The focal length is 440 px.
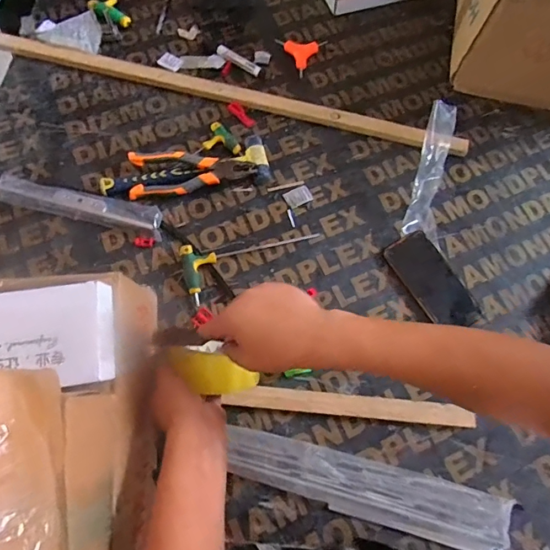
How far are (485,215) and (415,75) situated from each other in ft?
0.999

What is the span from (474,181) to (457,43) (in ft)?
0.861

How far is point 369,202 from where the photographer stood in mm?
704

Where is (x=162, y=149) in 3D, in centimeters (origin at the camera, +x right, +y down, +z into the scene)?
(-18.7, -20.9, 71.9)

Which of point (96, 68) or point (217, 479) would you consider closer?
point (217, 479)

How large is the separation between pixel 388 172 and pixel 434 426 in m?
0.394

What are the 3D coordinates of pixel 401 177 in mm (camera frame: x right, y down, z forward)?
(212, -164, 715)

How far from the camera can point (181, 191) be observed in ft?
2.179

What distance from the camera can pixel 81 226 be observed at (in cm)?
66.5

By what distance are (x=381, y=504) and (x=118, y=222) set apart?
0.522m

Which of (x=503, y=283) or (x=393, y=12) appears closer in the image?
(x=503, y=283)

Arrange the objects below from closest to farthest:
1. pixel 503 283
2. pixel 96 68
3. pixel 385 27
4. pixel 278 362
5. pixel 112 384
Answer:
pixel 278 362 < pixel 112 384 < pixel 503 283 < pixel 96 68 < pixel 385 27

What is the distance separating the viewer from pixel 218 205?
0.686 meters

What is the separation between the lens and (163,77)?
2.449 feet

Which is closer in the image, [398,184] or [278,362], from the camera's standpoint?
[278,362]

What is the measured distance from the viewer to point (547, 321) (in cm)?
63.9

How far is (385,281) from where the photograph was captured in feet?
2.149

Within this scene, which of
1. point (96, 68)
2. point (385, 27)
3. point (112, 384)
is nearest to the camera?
point (112, 384)

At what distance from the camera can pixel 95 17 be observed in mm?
749

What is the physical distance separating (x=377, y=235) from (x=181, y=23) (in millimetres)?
555

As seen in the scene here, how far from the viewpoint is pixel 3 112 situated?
2.402 ft

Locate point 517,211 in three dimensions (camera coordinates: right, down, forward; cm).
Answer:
(39.9, -10.6, 70.1)

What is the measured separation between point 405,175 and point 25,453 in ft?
2.073
